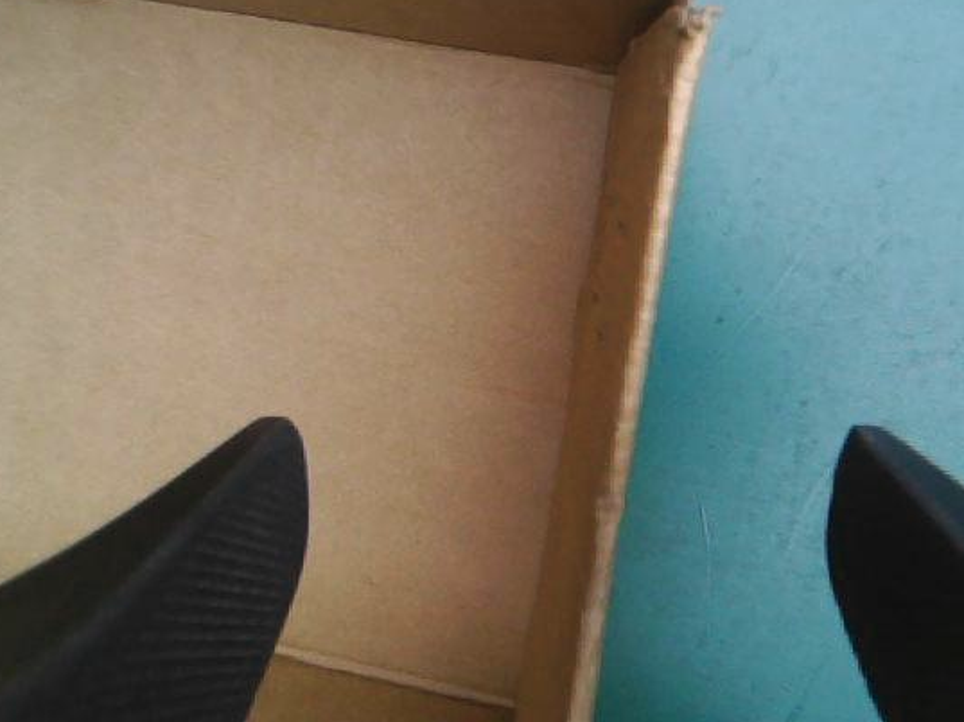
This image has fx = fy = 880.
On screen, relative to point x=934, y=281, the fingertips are lower.
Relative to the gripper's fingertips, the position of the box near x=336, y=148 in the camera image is higher.
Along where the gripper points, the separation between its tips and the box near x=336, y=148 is 14.5 centimetres.
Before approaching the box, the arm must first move 6.6 centimetres left and 1.1 centimetres up.
